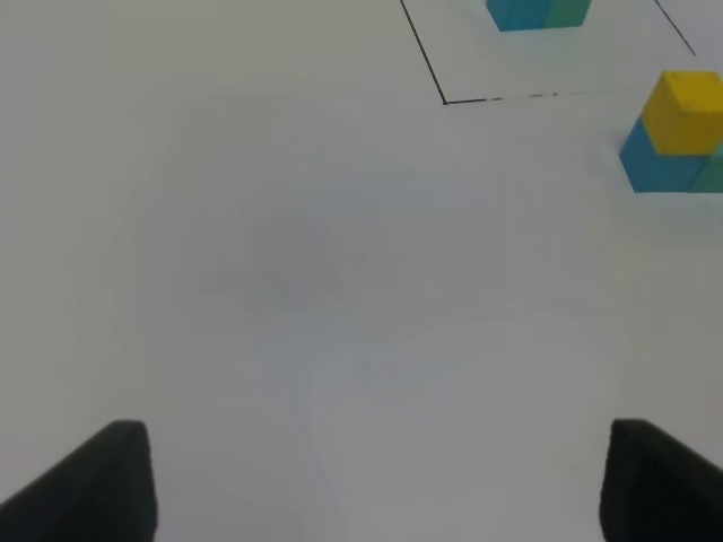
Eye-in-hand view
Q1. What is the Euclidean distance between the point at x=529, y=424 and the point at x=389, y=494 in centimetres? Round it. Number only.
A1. 9

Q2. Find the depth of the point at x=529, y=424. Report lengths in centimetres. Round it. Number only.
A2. 38

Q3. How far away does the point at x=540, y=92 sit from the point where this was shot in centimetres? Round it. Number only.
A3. 56

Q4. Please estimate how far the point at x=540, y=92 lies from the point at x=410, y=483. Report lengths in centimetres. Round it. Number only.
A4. 35

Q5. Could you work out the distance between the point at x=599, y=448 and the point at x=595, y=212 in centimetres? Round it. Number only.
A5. 18

